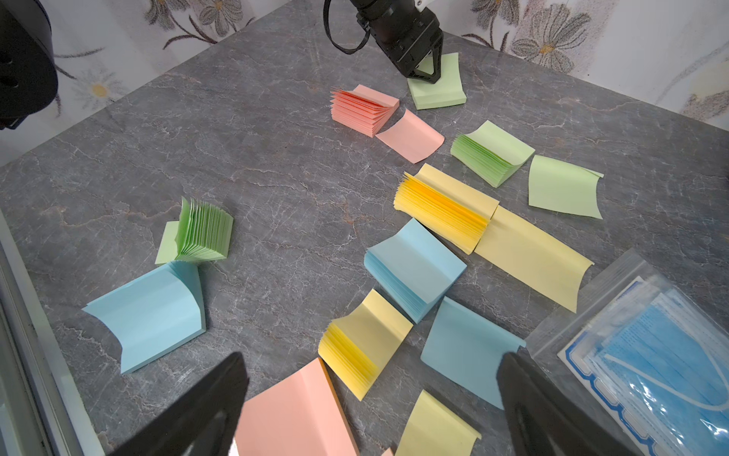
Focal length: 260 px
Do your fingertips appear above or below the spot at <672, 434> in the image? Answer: above
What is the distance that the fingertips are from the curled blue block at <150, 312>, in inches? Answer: 11.1 inches
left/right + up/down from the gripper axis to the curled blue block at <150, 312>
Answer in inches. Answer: 8.9 inches left, 4.1 inches down
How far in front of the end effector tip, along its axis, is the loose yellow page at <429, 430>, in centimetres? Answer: 5.9 centimetres
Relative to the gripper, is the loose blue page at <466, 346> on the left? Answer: no
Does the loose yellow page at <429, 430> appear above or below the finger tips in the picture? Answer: below
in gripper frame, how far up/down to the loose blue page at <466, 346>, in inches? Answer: 4.7 inches down
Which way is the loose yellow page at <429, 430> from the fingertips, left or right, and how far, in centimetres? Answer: 4.8 centimetres right
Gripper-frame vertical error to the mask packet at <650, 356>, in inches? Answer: 4.4 inches down
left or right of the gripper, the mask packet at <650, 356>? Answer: right
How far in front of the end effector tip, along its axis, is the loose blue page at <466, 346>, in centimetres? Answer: 10.6 centimetres
